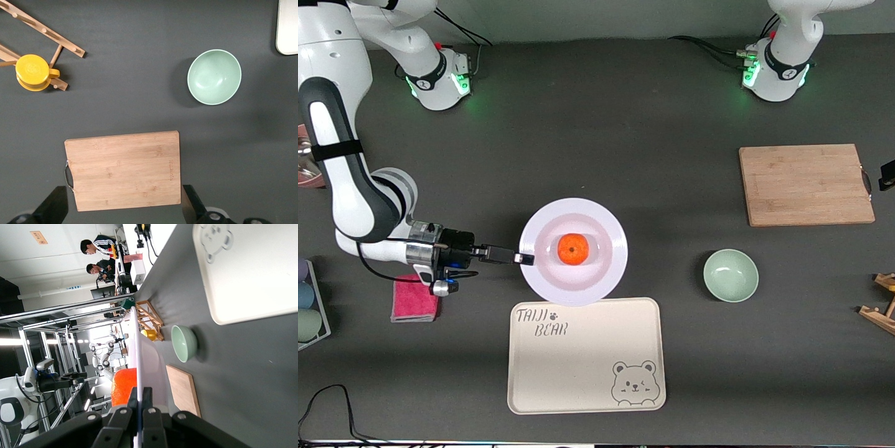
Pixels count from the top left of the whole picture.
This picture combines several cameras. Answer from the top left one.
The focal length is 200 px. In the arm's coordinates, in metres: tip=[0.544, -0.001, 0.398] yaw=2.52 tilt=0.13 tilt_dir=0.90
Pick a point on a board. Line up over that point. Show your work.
Board: pixel (126, 170)
Where the gripper would land: (134, 114)
Offset right in the image ≈ -0.029 m
Offset up in the image ≈ -0.164 m
Image right, in the arm's axes = (cos(yaw), sin(yaw)) = (cos(2.52), sin(2.52)) = (-0.813, 0.582)
Image up, in the arm's axes = (-sin(yaw), cos(yaw)) = (-0.582, -0.813)
Move = offset right × image right + offset up × image up = -0.029 × (-0.813, 0.582) + (-0.164) × (-0.582, -0.813) = (0.119, 0.116) m
New position = tip + move = (0.544, -0.001) + (0.119, 0.116) = (0.663, 0.115) m
Length of the move = √(0.119² + 0.116²) = 0.166 m
Lined up already (within 0.02 m)? 0.166 ≥ 0.02, so no
